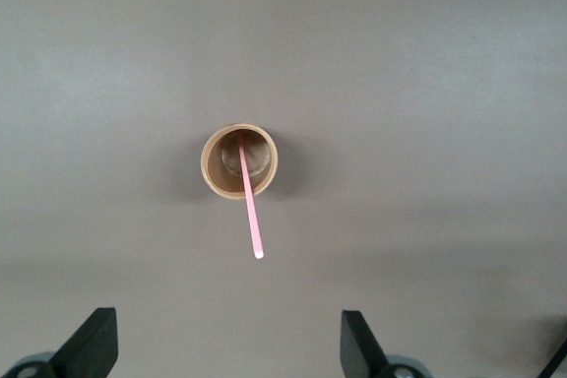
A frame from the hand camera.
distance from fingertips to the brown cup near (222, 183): 28.0 centimetres
